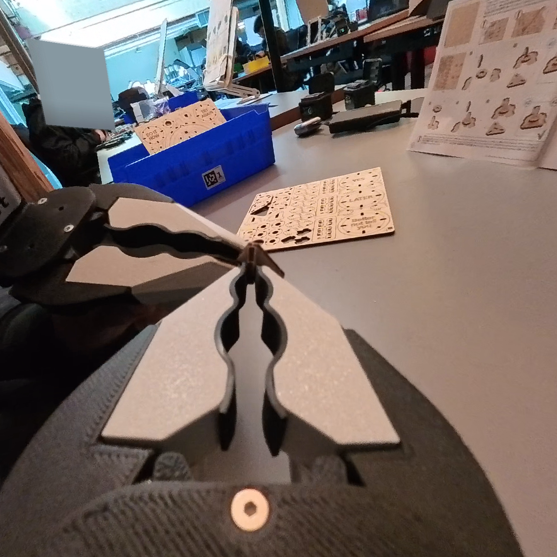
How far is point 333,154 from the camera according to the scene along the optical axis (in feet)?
1.885

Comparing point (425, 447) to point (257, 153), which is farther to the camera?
point (257, 153)

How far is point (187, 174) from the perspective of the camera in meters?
0.532

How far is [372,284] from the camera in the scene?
27.5 cm

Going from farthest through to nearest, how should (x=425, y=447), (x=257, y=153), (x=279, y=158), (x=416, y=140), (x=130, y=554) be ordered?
(x=279, y=158), (x=257, y=153), (x=416, y=140), (x=425, y=447), (x=130, y=554)

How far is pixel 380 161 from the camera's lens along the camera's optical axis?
491 millimetres

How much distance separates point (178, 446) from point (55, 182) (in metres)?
3.096

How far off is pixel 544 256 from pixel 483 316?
81 mm

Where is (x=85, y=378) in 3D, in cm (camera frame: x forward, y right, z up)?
(23.9, -16.0, -8.2)

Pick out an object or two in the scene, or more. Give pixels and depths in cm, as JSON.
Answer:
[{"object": "blue bin", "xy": [189, 160], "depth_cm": 52.5}, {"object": "open instruction booklet", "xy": [523, 84], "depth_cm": 36.4}]

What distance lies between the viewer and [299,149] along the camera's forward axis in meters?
0.667

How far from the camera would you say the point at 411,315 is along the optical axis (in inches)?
9.30

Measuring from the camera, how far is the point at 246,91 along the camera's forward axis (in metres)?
1.349

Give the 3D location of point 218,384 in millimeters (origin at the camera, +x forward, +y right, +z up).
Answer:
(74, -15, -26)

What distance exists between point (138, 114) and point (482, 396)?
2.161 meters

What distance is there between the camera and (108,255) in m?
0.161

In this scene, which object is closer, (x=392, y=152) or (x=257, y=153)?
(x=392, y=152)

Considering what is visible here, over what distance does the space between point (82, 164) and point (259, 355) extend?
213.2 centimetres
